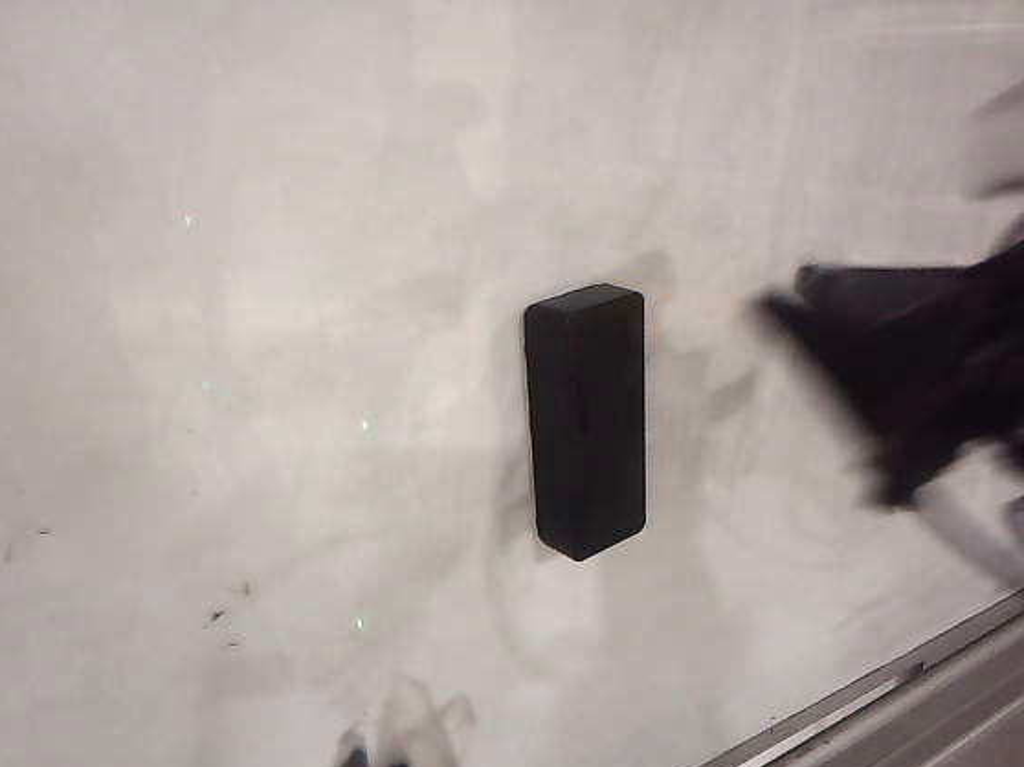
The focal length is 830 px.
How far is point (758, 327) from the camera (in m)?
0.458
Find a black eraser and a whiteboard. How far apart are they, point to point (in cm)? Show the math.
Black eraser: pixel (580, 334), depth ≈ 35.2 cm
Whiteboard: pixel (202, 261), depth ≈ 28.4 cm
Gap across the image ≈ 14.1 cm
Depth gap = 35.2 - 28.4 = 6.8 cm
Straight-line distance = √(gap across the image² + depth gap²) = √(14.1² + 6.8²) = 15.7 cm
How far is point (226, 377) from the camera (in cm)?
30.0
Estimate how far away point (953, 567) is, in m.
0.704
